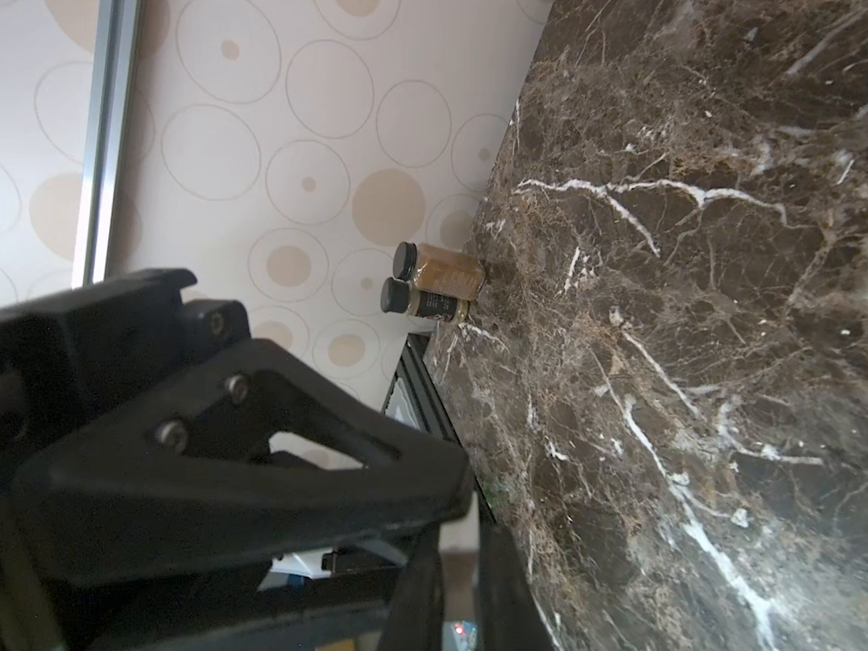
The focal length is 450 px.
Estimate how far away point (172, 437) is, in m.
0.097
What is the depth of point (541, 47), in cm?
53.3
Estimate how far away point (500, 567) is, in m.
0.080
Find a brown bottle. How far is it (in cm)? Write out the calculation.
Location: (440, 271)
Endpoints: (393, 259), (482, 282)
Size in the image = sqrt((482 - 393)**2 + (282 - 259)**2) = 92 px
Real size ~ 11.1 cm
Depth = focal length * real size / size in the image = 450 * 11.1 / 92 = 54.3 cm
